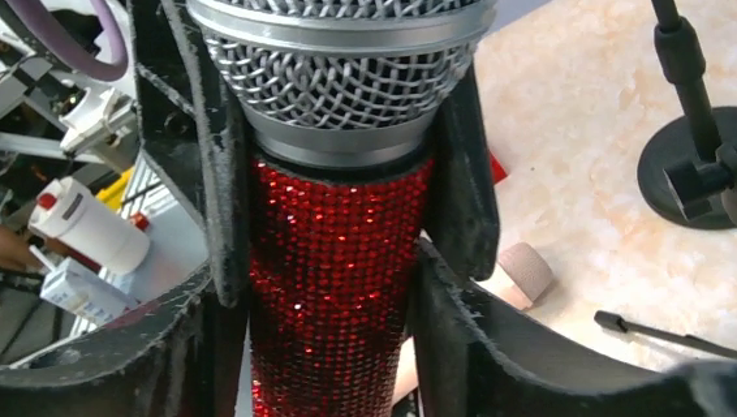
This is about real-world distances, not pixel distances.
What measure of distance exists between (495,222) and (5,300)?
12.446 feet

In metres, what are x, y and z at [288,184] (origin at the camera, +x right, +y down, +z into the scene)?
(-0.014, -0.004, 0.098)

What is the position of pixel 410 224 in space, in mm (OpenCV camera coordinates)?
(8, 3, 109)

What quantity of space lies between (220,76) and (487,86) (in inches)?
23.63

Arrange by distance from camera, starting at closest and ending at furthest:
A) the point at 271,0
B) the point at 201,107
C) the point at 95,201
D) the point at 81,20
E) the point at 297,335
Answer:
1. the point at 271,0
2. the point at 201,107
3. the point at 297,335
4. the point at 81,20
5. the point at 95,201

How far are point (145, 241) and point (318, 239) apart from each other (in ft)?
2.82

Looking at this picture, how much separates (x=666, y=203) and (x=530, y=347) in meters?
0.41

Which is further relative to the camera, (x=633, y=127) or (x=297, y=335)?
(x=633, y=127)

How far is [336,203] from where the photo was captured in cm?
9.9

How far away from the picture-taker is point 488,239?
0.11 metres

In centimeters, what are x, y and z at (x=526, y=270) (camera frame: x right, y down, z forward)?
(12.1, 4.7, 44.2)

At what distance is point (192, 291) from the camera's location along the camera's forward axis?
0.10 metres

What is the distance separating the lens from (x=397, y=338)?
128 mm

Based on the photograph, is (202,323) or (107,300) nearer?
(202,323)

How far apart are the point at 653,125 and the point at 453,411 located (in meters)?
0.49

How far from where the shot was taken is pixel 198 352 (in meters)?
0.09

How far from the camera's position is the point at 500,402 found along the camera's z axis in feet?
0.21

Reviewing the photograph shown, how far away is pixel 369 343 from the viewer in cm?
12.3

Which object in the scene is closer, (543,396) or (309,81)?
(543,396)

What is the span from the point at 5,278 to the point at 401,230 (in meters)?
3.48

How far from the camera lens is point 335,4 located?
0.08 meters

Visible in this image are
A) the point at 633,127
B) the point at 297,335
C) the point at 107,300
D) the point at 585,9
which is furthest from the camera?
the point at 107,300

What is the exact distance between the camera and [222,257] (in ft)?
0.33
